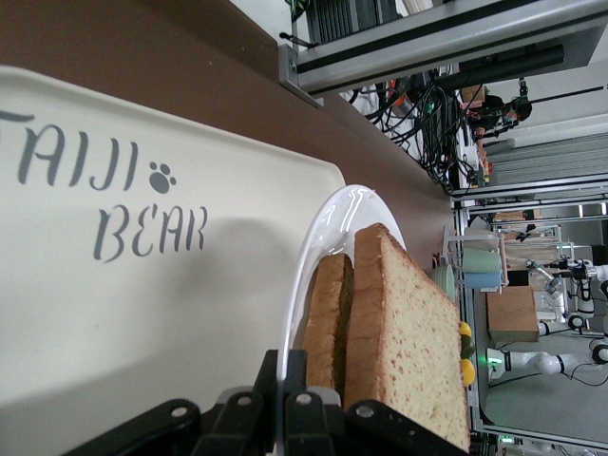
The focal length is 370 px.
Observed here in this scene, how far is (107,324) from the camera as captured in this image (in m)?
0.191

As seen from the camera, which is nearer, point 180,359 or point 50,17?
point 50,17

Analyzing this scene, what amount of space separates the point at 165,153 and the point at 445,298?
212mm

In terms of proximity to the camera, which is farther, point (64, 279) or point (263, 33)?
point (263, 33)

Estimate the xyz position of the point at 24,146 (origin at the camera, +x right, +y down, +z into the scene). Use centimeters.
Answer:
(-12.7, -3.9, 16.4)

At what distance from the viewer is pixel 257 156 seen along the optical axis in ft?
1.058

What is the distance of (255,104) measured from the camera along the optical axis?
1.079 ft

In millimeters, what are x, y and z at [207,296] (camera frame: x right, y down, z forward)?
(-69, 45, 255)

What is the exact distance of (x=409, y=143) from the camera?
916 millimetres

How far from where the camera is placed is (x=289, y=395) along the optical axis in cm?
12.2

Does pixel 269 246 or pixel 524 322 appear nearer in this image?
pixel 269 246

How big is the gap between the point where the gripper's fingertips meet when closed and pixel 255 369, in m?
0.142

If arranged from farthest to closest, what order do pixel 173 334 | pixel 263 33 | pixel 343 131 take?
pixel 343 131
pixel 263 33
pixel 173 334

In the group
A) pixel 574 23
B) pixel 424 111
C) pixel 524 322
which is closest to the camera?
pixel 574 23

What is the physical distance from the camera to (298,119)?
40.0 cm

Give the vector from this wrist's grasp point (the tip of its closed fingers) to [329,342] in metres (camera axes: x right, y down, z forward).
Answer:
(0.021, -0.009, 0.013)

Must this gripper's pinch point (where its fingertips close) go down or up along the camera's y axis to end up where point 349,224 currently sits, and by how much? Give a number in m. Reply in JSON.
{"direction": "up", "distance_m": 0.067}

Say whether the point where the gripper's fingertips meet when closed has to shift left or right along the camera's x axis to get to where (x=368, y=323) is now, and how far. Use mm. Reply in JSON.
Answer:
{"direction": "right", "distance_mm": 40}

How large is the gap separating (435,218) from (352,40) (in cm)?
85.5

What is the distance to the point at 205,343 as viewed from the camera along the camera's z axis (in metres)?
0.250

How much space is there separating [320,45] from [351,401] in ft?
1.125

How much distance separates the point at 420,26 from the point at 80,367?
364 millimetres

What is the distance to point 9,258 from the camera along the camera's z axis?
15.6 cm

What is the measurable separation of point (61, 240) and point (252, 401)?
0.412 feet

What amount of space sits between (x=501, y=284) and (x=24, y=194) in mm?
1281

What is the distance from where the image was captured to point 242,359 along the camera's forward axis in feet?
0.926

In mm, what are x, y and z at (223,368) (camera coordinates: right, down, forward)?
(-60, 98, 263)
